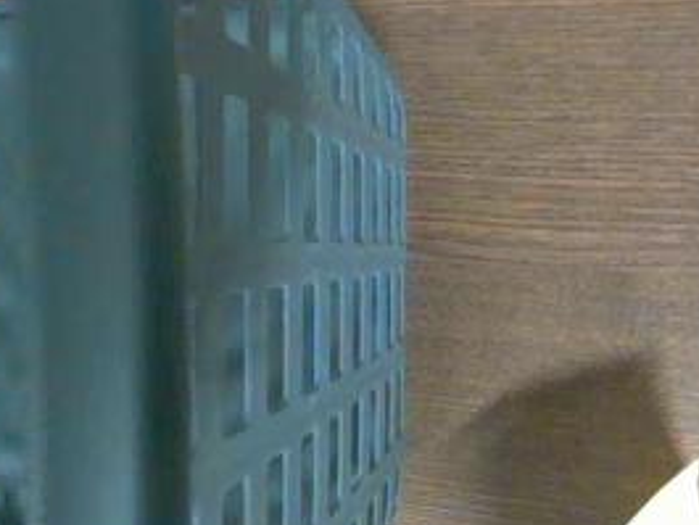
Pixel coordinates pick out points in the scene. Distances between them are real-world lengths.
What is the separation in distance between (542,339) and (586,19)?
0.13 meters

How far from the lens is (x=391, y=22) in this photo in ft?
1.21

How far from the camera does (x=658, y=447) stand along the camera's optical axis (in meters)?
0.33

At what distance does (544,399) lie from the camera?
0.35 metres

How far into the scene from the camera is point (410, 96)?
0.36 m

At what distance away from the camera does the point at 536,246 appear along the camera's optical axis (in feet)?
1.14

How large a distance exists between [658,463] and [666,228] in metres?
0.09

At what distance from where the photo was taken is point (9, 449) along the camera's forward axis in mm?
410

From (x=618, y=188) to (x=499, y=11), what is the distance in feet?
0.29

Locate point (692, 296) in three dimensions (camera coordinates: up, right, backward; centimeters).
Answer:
(-1.3, 13.4, -32.9)

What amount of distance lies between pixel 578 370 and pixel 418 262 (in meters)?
0.08

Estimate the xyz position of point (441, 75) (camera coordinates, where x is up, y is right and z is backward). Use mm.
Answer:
(79, 39, -360)

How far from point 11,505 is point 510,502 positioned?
0.23 metres

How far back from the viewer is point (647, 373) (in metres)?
0.33

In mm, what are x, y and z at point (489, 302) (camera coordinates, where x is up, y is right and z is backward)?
(-16, 59, -355)

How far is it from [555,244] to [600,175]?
1.28 inches

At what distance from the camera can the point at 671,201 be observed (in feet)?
1.09

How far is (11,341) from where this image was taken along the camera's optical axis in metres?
0.41
